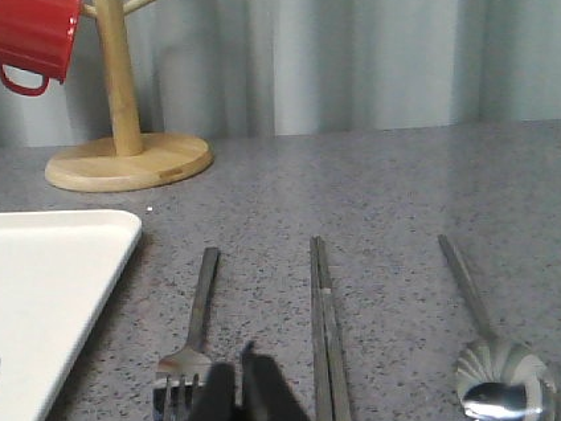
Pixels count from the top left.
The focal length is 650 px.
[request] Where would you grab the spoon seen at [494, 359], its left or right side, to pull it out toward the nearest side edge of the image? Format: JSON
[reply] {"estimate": "right"}
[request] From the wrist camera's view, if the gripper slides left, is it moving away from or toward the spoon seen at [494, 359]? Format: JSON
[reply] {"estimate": "away from"}
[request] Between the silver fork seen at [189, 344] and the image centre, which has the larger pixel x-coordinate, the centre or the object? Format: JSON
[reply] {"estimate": "the centre"}
